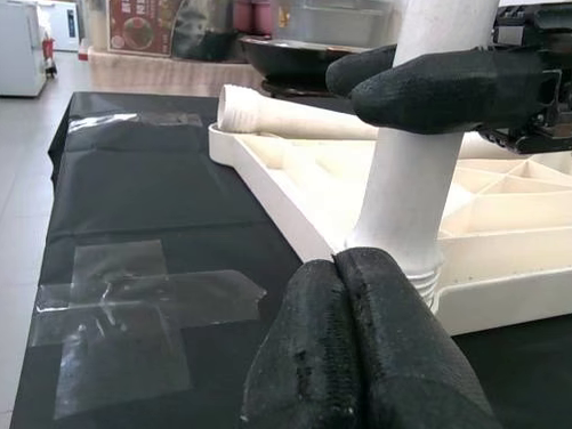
**Question:** Guess how far point (118, 225) is from the lens.
[a] 0.17 m
[b] 0.37 m
**Answer:** b

**Question:** What's the depth to point (454, 50)?
[a] 0.18 m
[b] 0.10 m
**Answer:** a

**Question:** What's the depth to point (467, 240)?
[a] 0.29 m
[b] 0.16 m
[c] 0.52 m
[d] 0.94 m
**Answer:** a

**Question:** What's nearer the camera in this picture, point (324, 237) or point (545, 167)?
[a] point (545, 167)
[b] point (324, 237)
**Answer:** b

**Question:** Taking point (555, 122) as the closer one, how much farther is point (127, 87)?
[a] 1.13 m
[b] 2.11 m
**Answer:** a

**Question:** What distance separates point (555, 122) from point (545, 167)?
[a] 0.39 m
[b] 0.69 m
**Answer:** a

